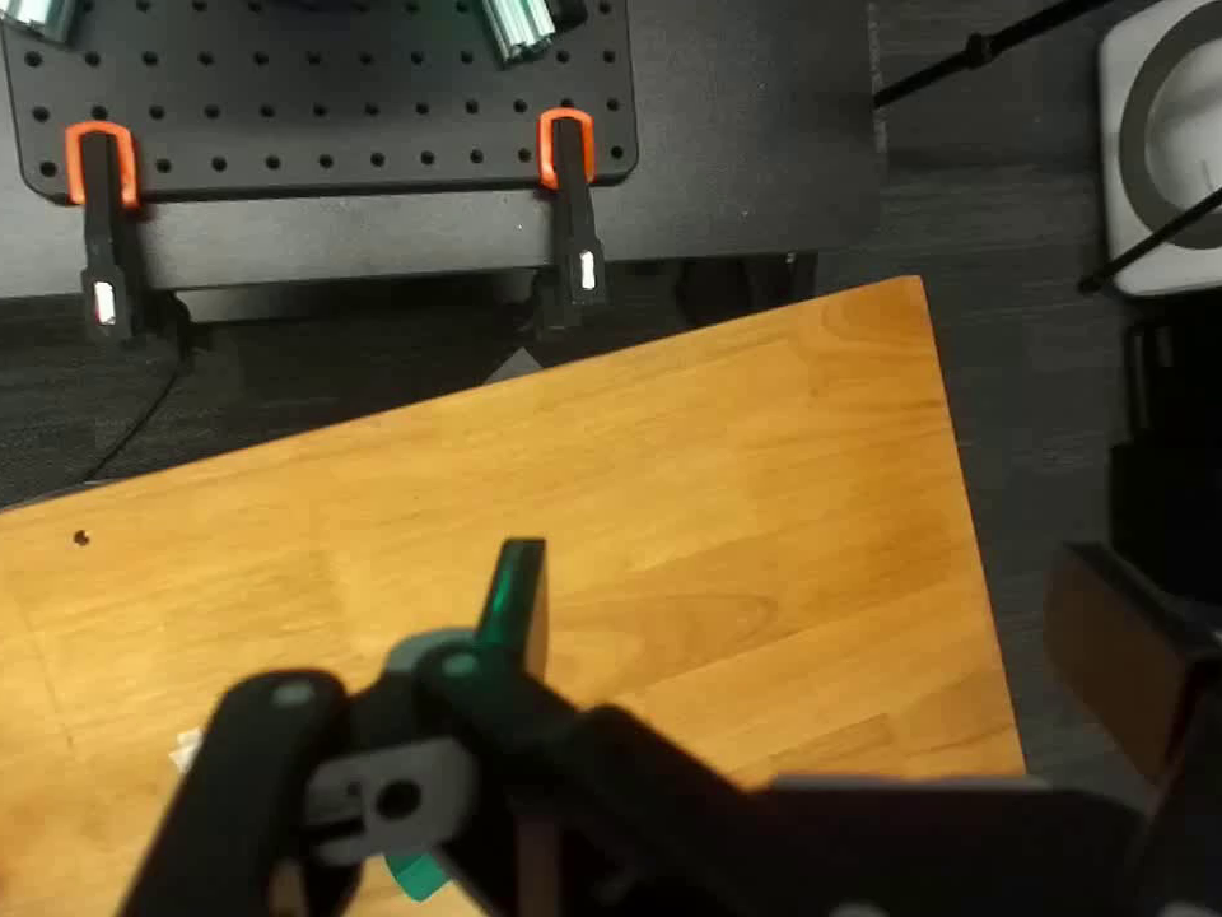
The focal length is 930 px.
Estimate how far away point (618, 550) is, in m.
0.605
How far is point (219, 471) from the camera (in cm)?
54.6
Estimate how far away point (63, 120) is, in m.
0.444
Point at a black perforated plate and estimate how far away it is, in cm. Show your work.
Pixel: (284, 99)
Opposite edges: (12, 102), (632, 90)
Span in pixels = √((632 - 12)² + (102 - 90)²) = 620 px
Real span ≈ 30.3 cm
Distance = focal length × real span / span in pixels = 930 × 30.3 / 620 = 45.5 cm
